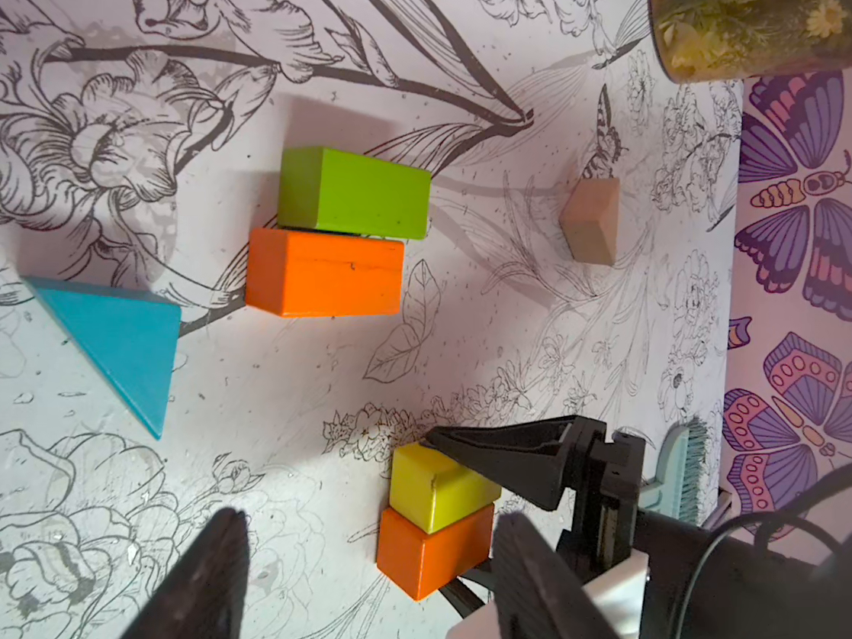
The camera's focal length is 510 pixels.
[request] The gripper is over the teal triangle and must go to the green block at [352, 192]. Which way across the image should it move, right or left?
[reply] right
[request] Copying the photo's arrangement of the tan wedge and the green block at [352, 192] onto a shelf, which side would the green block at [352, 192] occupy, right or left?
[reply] left
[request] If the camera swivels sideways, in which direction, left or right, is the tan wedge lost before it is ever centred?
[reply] left
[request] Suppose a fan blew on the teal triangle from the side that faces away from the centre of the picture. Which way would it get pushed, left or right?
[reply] right
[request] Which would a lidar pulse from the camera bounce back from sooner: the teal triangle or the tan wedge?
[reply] the teal triangle
